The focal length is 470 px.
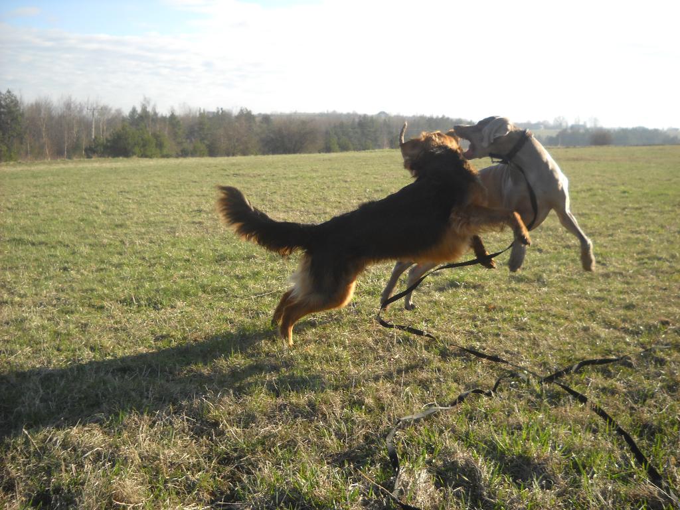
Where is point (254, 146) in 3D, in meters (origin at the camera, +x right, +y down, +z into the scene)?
(-10.27, -13.06, 57.09)

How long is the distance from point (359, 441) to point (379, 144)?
196 ft

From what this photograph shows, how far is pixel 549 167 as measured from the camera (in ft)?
15.0

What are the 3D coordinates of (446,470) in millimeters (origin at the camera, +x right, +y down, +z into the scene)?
(623, 1259, 2771)

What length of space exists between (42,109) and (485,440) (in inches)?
2895

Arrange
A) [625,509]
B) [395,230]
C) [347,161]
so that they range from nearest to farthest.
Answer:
1. [625,509]
2. [395,230]
3. [347,161]

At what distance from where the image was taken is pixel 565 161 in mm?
31188

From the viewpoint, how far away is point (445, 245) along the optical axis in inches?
163

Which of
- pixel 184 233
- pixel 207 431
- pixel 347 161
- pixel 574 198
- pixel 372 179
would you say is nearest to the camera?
pixel 207 431

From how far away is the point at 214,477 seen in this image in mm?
2789

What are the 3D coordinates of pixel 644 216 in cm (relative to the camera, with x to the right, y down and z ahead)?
(755, -96, 1177)

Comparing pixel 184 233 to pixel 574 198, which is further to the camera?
pixel 574 198

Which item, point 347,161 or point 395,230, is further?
point 347,161

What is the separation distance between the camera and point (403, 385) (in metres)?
3.78

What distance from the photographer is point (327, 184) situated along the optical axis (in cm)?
1777

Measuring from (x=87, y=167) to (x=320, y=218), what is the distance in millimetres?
24674

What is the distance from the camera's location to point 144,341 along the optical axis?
4.68 meters

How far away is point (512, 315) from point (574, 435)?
238cm

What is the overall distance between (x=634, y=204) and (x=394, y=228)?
12.5 m

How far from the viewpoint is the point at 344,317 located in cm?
532

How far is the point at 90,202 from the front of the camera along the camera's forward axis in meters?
14.2

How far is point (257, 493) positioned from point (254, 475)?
0.16 m
